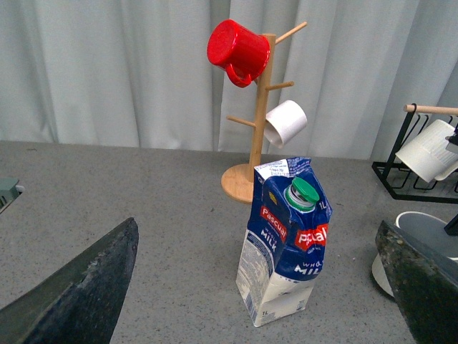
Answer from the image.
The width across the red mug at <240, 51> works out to 90 mm.
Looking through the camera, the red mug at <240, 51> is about 397 mm away.
